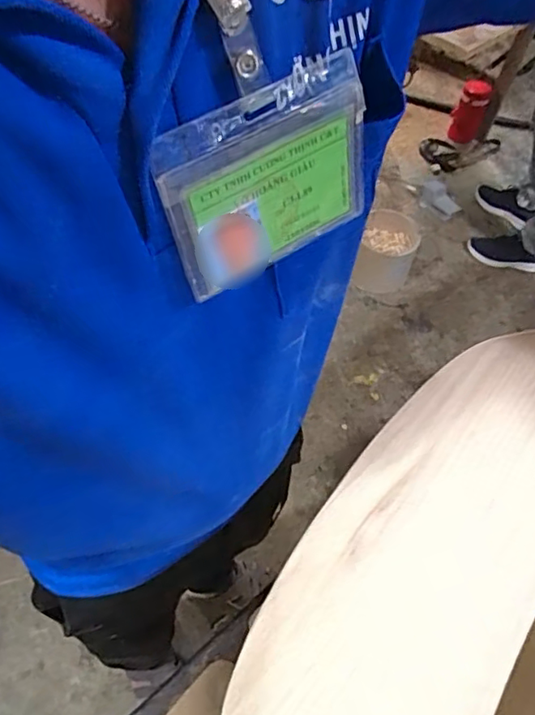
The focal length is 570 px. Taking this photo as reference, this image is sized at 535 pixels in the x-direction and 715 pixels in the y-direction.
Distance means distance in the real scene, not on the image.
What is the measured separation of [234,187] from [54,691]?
125.9 cm

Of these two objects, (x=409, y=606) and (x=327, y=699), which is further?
(x=409, y=606)

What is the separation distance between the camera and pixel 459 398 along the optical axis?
1.594 ft

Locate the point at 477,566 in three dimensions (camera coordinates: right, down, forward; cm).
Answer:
(15.9, 15.9, 43.0)

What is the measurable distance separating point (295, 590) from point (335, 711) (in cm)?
7.8

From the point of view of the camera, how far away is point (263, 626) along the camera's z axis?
384mm

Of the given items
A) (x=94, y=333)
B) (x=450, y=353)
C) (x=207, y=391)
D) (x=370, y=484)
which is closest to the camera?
(x=94, y=333)

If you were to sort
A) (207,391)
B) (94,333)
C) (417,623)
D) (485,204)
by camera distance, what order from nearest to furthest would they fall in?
1. (94,333)
2. (207,391)
3. (417,623)
4. (485,204)

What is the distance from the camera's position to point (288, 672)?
370 mm

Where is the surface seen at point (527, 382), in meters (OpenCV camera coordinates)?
(0.221, 0.021, 0.482)

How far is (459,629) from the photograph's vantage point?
40.6 cm

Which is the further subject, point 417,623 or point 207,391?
point 417,623

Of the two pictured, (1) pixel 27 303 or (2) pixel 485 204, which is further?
(2) pixel 485 204

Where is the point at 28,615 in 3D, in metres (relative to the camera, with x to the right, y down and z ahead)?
(-0.525, 0.567, 1.244)

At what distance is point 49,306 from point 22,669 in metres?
1.229

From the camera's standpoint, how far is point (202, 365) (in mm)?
321

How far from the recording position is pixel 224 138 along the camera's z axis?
0.223 metres

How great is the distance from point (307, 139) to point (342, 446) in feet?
4.533

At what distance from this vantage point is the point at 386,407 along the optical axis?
1.660 metres

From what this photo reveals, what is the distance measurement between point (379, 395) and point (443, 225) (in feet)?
2.828

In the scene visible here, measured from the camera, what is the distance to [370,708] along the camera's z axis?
368 mm

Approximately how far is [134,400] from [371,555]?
0.231 m

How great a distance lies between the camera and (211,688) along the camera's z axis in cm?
55.8
